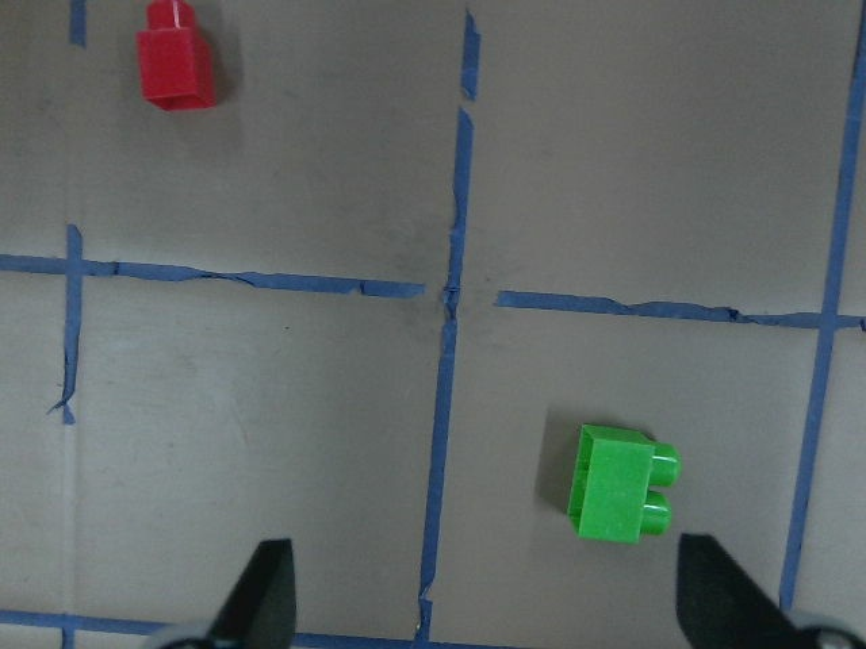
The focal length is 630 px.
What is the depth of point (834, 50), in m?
0.37
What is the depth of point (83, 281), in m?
0.40
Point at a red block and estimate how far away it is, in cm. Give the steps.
Pixel: (176, 66)
Edge pixels: (140, 57), (208, 51)
Span in pixels = √((208 - 140)² + (57 - 51)²) = 68 px
Real span ≈ 3.8 cm
Depth = focal length × real span / span in pixels = 630 × 3.8 / 68 = 35.2 cm
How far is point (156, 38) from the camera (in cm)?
34.8
